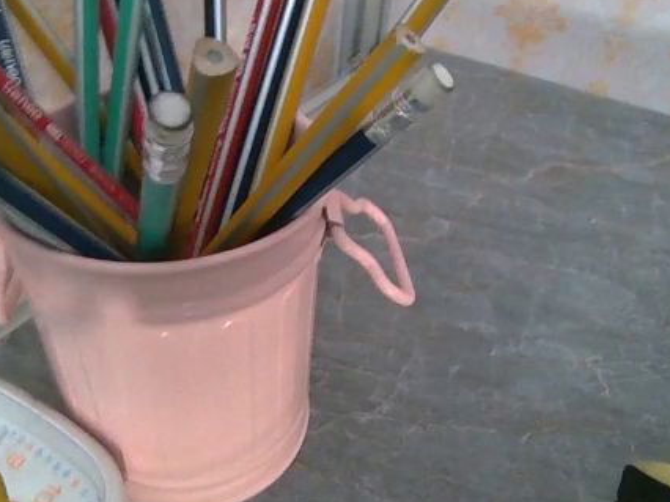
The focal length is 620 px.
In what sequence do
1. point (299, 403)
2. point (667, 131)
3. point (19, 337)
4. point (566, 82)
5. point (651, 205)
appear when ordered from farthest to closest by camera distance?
1. point (566, 82)
2. point (667, 131)
3. point (651, 205)
4. point (19, 337)
5. point (299, 403)

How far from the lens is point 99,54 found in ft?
0.585

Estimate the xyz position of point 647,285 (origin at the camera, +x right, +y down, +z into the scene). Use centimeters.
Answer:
(16.0, 1.8, 32.5)

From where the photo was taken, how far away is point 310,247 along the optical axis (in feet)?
0.549

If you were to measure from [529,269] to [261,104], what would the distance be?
0.198 metres

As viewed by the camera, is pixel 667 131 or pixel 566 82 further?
pixel 566 82

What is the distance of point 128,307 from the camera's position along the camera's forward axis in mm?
150

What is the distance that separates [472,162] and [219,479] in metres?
0.277

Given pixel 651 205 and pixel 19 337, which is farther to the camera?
pixel 651 205

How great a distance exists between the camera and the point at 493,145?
0.431 meters

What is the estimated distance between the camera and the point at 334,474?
0.738ft

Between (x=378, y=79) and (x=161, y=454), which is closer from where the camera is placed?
(x=378, y=79)

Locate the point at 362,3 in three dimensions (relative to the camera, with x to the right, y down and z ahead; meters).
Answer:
(0.024, -0.224, 0.570)

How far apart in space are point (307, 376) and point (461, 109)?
31.0cm

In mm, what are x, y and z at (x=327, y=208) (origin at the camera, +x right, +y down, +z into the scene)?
(-2, -12, 176)

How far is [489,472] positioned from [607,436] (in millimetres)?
55

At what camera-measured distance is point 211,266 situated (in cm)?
14.5

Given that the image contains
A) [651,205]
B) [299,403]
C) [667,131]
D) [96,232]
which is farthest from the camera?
[667,131]

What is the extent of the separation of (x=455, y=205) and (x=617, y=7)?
253 millimetres

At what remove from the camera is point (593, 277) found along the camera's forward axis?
327mm

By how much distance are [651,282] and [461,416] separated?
0.146 m

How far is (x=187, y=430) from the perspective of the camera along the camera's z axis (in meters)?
0.182

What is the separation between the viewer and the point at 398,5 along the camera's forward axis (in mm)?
585
